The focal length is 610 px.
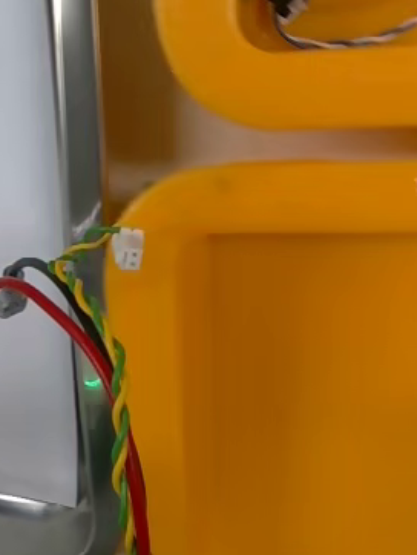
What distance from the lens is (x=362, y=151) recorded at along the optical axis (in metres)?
0.193

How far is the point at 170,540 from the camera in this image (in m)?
0.164

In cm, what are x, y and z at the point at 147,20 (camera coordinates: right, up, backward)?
(-1.9, 7.9, -18.8)

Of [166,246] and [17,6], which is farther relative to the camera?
[17,6]

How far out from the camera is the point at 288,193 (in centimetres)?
13.1

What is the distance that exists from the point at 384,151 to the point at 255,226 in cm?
7.7

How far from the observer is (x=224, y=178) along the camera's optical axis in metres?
0.131

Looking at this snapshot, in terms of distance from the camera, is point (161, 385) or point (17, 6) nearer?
point (161, 385)

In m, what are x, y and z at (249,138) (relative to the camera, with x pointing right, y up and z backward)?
(0.012, 0.043, -0.195)

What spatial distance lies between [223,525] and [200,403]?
0.056 m

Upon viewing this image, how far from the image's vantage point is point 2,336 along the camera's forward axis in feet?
0.716

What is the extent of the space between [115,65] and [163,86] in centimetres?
1.7

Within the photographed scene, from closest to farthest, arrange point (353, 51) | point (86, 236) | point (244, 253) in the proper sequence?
point (353, 51) < point (86, 236) < point (244, 253)

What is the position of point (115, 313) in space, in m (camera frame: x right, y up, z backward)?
(-0.022, -0.009, -0.143)

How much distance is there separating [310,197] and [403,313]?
89 mm

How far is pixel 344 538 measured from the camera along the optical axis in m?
0.231

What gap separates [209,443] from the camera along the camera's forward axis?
22.4 centimetres

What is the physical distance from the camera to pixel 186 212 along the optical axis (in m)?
0.134

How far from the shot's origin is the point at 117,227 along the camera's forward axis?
0.138 meters

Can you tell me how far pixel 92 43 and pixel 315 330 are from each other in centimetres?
11.5

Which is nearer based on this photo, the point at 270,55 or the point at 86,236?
the point at 270,55

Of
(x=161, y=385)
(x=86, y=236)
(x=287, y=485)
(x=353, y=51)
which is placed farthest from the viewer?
(x=287, y=485)

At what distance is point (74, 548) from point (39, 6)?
18.6 cm
